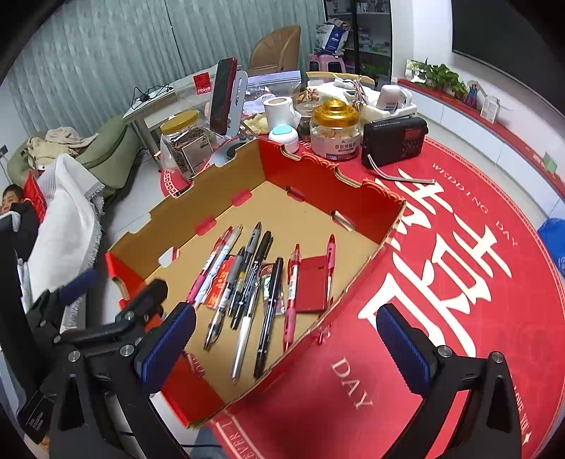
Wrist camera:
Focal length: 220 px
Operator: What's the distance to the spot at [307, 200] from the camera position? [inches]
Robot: About 13.3 inches.
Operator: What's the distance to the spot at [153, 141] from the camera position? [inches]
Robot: About 42.2 inches.
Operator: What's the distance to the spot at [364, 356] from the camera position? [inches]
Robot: About 8.0 inches.
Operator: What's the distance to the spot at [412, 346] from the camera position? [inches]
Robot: About 2.8 inches.
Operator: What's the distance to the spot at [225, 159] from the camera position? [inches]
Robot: About 18.1 inches.
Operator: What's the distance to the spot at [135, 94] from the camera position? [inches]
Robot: About 52.1 inches.
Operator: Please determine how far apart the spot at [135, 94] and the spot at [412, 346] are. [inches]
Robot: About 93.7 inches.
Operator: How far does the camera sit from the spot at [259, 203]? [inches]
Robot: About 14.0 inches.
